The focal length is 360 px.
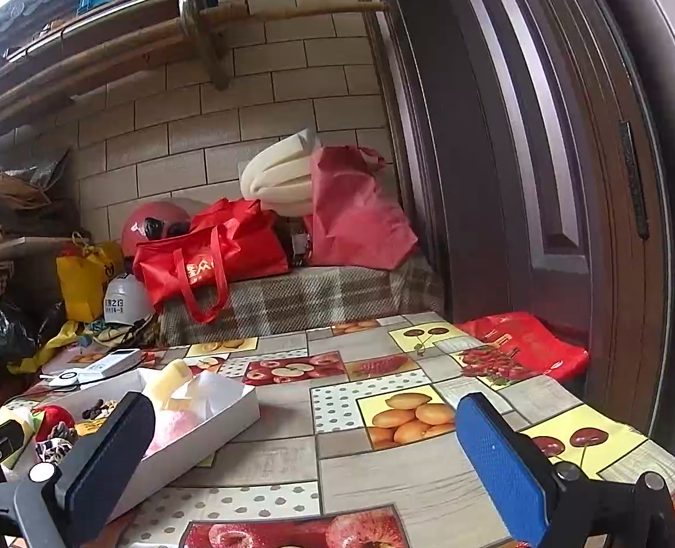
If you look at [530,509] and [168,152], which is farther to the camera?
[168,152]

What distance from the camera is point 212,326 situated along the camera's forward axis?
2.878 ft

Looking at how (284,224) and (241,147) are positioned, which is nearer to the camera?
(284,224)

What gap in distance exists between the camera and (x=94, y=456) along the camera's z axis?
2.57 inches

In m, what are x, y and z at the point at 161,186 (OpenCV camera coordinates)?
(-0.626, -0.325, 1.165)

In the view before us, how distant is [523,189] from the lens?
2.578 feet

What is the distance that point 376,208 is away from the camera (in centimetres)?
87.8

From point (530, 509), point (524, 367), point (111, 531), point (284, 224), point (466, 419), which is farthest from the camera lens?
point (284, 224)

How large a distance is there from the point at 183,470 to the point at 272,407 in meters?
0.162

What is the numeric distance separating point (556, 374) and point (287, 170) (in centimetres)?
80.8

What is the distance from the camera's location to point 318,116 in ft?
3.969

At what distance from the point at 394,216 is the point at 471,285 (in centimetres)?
27.2

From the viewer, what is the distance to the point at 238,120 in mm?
1181

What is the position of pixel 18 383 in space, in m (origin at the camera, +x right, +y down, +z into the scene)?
(-1.184, 0.400, 0.902)

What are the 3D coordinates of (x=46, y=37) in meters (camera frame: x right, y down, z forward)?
(-0.855, -0.750, 0.636)

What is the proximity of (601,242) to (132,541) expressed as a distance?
771mm

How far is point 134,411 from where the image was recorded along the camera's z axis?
86mm

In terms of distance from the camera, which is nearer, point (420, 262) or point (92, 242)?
point (420, 262)

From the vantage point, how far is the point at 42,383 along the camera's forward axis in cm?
52.5

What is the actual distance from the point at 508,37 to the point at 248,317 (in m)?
0.969

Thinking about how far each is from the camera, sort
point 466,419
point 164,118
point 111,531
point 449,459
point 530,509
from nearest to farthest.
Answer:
point 530,509, point 466,419, point 111,531, point 449,459, point 164,118

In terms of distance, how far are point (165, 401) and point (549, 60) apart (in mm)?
881

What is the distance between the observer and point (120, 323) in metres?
0.927
